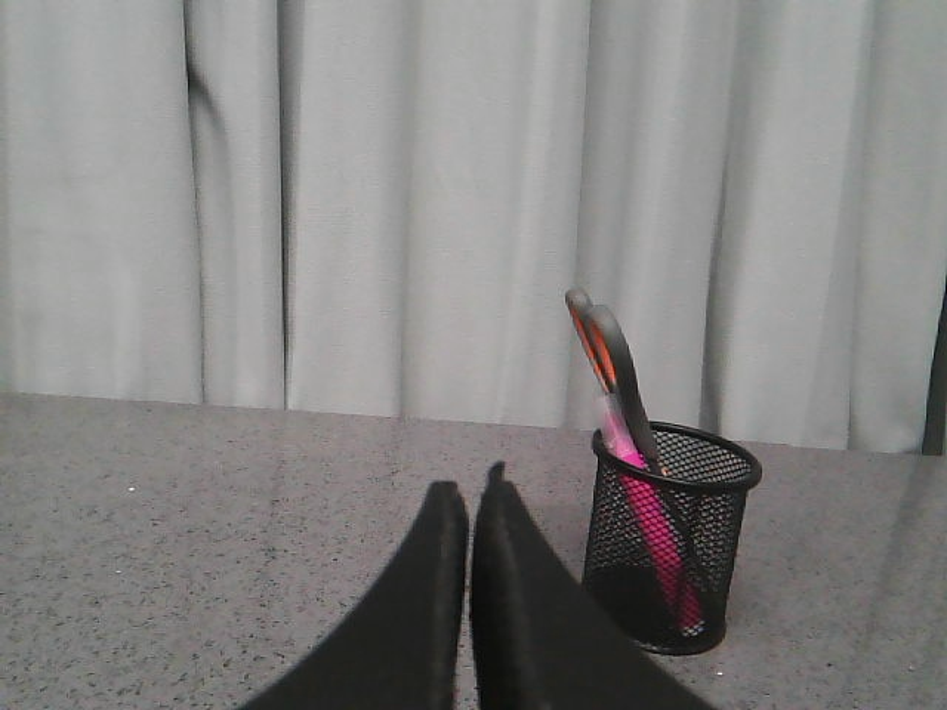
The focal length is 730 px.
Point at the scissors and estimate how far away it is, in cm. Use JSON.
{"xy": [602, 340], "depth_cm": 38.1}
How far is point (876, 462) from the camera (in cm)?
70.2
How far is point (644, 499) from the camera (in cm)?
36.4
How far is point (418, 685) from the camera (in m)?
0.062
